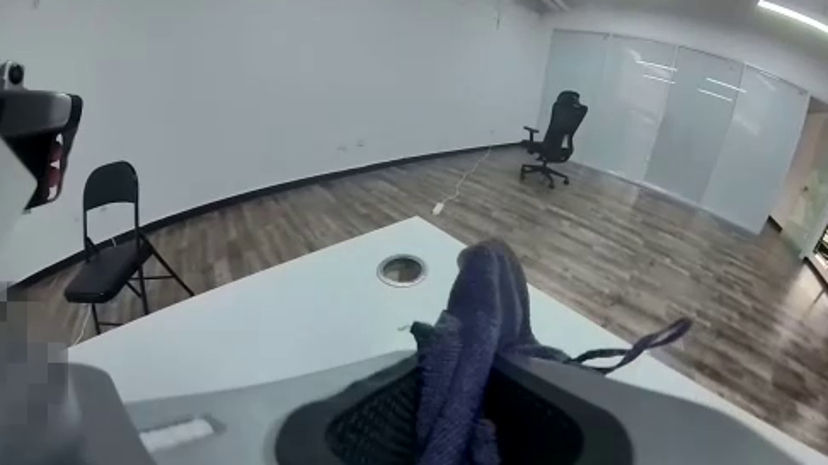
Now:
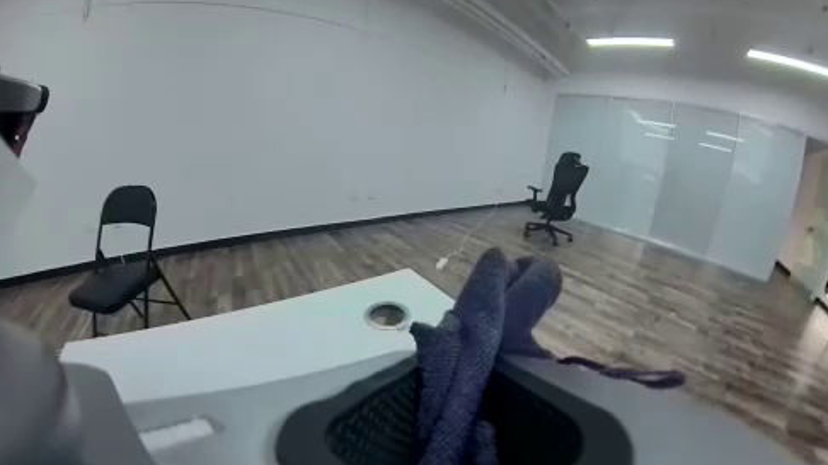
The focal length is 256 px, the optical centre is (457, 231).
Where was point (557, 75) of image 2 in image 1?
[555, 10]
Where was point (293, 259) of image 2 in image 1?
[286, 215]
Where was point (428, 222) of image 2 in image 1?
[421, 166]
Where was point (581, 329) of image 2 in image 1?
[579, 271]
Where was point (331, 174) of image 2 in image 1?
[316, 123]
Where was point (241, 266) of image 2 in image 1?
[233, 228]
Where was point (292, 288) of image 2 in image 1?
[289, 246]
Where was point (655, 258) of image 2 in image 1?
[649, 202]
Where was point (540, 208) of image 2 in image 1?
[537, 150]
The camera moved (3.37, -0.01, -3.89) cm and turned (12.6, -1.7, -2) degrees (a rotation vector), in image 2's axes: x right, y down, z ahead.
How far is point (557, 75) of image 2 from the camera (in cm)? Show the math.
In image 1: (555, 10)
Lens distortion: too large to triangulate
Estimated depth: about 412.4 cm
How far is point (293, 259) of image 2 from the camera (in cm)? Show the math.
In image 1: (286, 215)
Lens distortion: too large to triangulate
Estimated depth: about 193.7 cm
